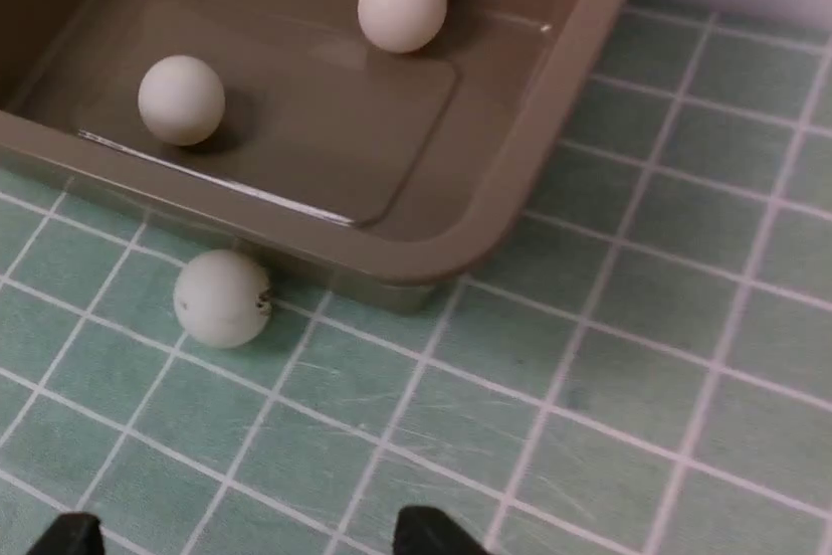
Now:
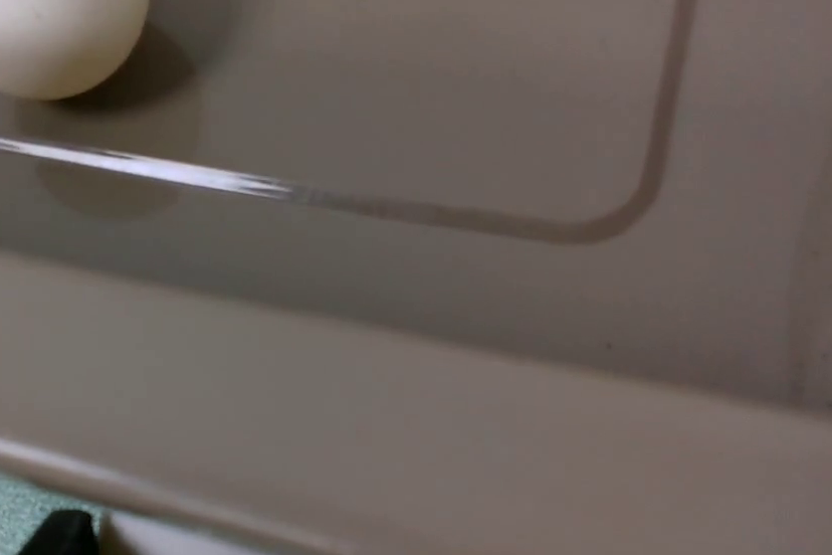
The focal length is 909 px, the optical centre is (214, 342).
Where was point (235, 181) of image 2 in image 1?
[241, 187]
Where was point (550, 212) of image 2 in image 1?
[351, 216]
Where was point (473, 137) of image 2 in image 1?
[333, 186]
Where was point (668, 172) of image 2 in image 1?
[395, 209]
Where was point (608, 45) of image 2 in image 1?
[390, 162]
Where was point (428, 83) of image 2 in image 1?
[323, 164]
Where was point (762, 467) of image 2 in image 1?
[287, 216]
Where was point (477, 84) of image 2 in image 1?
[340, 168]
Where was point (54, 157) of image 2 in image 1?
[176, 168]
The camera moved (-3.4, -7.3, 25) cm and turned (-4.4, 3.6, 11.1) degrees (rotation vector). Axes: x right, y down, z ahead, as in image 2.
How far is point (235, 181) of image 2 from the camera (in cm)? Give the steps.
Match in image 1: (241, 187)
Lens distortion: small
With the camera's turn undone = (241, 187) rotated by (4.4, -3.6, -11.1) degrees = (146, 117)
Parallax in x = 146 - 235 = -89 px
Pixels from centre = 146 - 214 = -68 px
Depth = (focal length * move right - pixels from centre * move ahead) / parallax = (909 * (-3.4) - (-68) * 25) / (-89) = (-3090.6 - (-1700)) / (-89) = -1390.6 / (-89) = 15.6 cm
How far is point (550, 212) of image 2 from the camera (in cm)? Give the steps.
Match in image 1: (351, 216)
Lens distortion: small
With the camera's turn undone = (351, 216) rotated by (4.4, -3.6, -11.1) degrees = (261, 127)
Parallax in x = 261 - 550 = -289 px
Pixels from centre = 261 - 214 = 47 px
Depth = (focal length * move right - pixels from centre * move ahead) / parallax = (909 * (-3.4) - 47 * 25) / (-289) = (-3090.6 - 1175) / (-289) = -4265.6 / (-289) = 14.8 cm
